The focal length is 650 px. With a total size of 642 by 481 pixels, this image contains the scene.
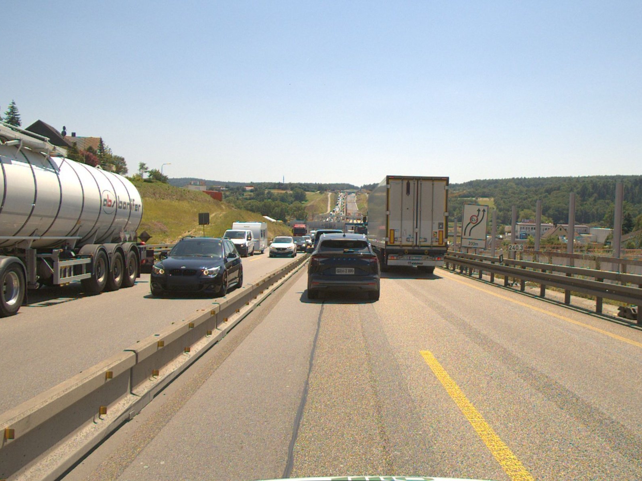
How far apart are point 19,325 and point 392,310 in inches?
278

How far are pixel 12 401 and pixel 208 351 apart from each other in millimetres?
2997

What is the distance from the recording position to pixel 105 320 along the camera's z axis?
11.8 metres

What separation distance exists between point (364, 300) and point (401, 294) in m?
2.37

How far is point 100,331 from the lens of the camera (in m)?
10.3

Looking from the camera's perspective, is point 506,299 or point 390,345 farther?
point 506,299

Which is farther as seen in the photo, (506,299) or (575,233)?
(575,233)

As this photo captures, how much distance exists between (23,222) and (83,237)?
11.1 ft

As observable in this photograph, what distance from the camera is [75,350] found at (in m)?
8.56

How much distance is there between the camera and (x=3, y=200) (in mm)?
12076

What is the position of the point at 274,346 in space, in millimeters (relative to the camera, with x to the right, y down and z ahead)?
(-642, 1414, 9082)

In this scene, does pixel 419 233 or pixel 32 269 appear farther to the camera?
pixel 419 233

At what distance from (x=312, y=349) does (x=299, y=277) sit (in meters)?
15.5

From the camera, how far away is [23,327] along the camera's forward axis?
1080 centimetres

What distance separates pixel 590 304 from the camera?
15.7 m

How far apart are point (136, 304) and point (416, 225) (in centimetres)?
1443

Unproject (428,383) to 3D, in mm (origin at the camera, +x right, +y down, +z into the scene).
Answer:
(1122, 1430, 6740)

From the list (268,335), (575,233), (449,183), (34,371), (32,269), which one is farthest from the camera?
(575,233)

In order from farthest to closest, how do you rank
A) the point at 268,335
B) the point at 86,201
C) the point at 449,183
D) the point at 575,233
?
1. the point at 575,233
2. the point at 449,183
3. the point at 86,201
4. the point at 268,335

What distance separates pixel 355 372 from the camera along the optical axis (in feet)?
23.9

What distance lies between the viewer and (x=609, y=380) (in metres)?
7.08

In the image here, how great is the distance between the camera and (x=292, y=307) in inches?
558

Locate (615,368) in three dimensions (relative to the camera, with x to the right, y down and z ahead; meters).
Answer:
(3.61, 1.50, 7.81)
